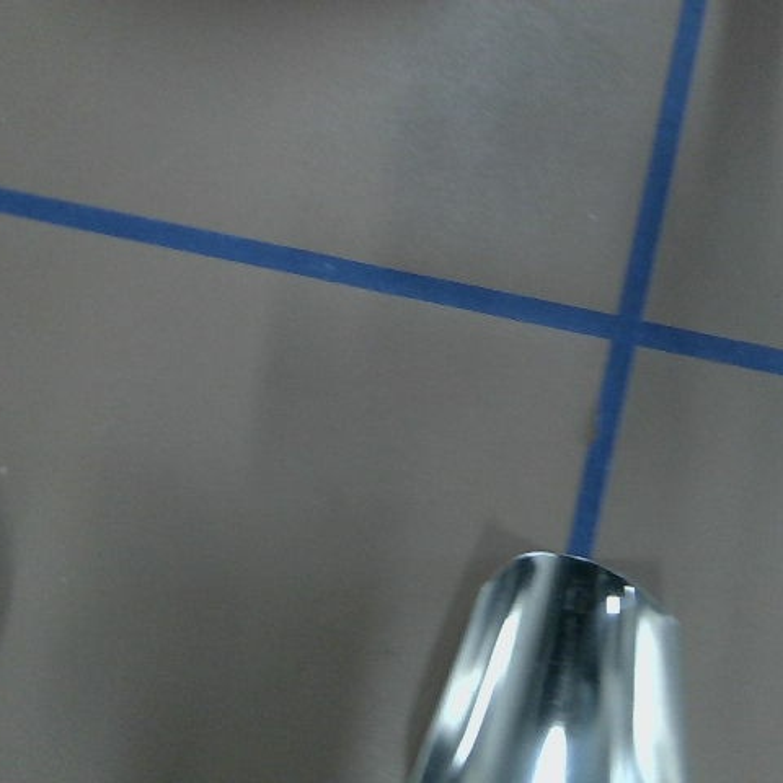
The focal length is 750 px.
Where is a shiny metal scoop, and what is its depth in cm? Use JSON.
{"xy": [560, 694], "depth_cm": 26.4}
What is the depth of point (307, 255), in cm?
29.5
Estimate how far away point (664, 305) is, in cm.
29.7
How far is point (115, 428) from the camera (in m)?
0.288
